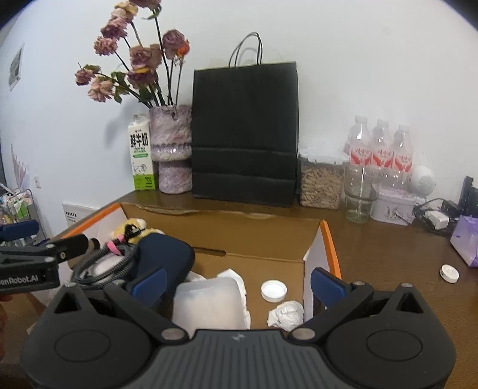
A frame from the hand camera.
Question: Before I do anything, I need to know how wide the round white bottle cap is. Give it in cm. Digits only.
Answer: 3.1

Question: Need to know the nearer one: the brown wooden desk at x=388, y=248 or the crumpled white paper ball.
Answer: crumpled white paper ball

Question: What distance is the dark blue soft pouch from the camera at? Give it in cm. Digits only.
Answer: 23.0

